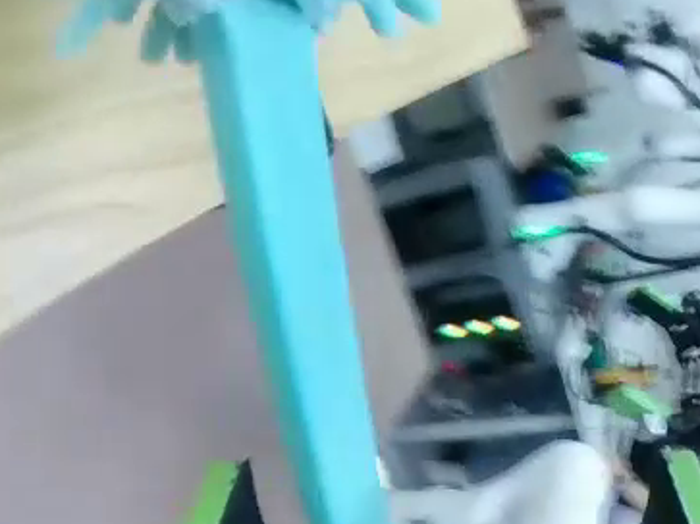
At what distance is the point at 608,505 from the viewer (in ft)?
2.75

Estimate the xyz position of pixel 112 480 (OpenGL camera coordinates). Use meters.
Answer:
(-0.209, -0.185, -0.564)

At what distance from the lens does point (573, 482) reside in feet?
2.79

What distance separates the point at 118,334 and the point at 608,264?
1.86 m

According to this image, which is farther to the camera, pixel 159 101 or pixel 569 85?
pixel 569 85

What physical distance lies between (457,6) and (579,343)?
1.73 meters

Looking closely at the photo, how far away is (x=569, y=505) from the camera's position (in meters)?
0.82

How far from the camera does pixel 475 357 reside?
224.7cm

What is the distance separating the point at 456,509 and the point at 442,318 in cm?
136.7

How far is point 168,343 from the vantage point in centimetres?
64.8

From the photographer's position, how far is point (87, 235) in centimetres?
20.2

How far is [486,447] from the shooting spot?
240.3 centimetres

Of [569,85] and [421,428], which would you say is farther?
[421,428]

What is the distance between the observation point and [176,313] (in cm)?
66.5

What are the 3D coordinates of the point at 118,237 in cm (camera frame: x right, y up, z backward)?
(-7.3, 0.8, -21.2)

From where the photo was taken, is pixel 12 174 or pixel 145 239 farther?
pixel 145 239

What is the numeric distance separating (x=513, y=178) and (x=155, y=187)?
173.5 centimetres
